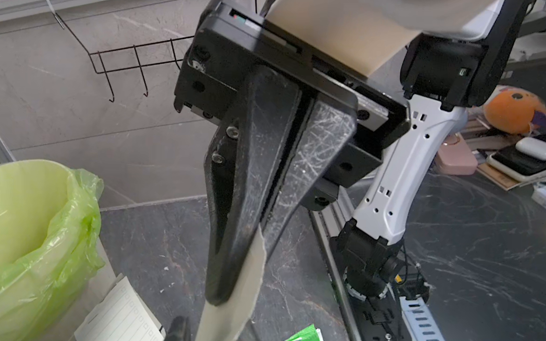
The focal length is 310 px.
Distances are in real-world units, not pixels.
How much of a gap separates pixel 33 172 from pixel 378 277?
0.561m

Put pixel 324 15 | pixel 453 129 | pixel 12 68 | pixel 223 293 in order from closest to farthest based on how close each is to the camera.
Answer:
pixel 223 293 < pixel 324 15 < pixel 453 129 < pixel 12 68

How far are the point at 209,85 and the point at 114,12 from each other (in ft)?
1.791

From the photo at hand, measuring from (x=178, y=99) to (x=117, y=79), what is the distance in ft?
1.840

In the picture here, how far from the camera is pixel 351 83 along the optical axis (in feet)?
0.494

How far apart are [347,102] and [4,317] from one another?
37.4cm

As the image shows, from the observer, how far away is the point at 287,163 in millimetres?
118

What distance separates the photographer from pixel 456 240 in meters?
0.687

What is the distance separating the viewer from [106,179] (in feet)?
2.504

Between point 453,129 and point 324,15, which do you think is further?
point 453,129

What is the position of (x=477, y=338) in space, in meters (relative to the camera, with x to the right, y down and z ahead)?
(0.296, 0.236, 0.555)

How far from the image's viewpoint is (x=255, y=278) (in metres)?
0.095

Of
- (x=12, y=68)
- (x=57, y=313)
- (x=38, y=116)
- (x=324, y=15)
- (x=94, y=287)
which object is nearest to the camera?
(x=324, y=15)

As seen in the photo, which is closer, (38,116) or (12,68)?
(12,68)

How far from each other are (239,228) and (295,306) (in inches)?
20.48

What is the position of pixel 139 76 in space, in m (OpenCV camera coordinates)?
(-0.289, -0.192, 0.624)

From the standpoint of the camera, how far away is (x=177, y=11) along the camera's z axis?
567 mm

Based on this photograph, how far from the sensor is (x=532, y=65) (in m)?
1.104

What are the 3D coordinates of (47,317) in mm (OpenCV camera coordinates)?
(-258, 159, 319)

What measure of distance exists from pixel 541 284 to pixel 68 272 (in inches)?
28.73

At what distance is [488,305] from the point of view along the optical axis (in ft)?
1.947

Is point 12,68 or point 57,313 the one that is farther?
point 12,68

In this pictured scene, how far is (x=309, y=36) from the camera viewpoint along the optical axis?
14.1 cm
